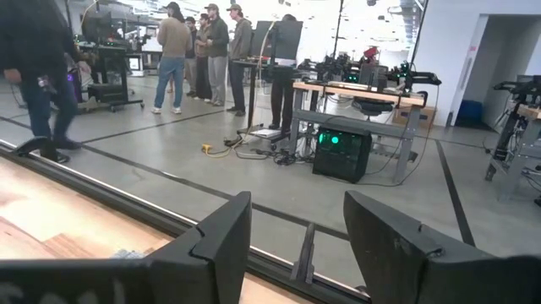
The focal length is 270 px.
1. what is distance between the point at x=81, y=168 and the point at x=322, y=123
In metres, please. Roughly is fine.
The segment joining the point at x=81, y=168 and the point at x=322, y=123 has a length of 2.3 m.
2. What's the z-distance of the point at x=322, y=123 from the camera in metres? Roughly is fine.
In this image, the depth of the point at x=322, y=123 is roughly 2.7 m.
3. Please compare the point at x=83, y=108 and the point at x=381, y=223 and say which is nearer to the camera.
Depth-wise, of the point at x=83, y=108 and the point at x=381, y=223, the nearer is the point at x=381, y=223.
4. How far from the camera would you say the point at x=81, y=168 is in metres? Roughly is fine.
The image puts the point at x=81, y=168 at a depth of 2.5 m.
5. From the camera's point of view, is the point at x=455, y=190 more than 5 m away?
no
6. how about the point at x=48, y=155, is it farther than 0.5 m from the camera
yes
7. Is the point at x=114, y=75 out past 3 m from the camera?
yes
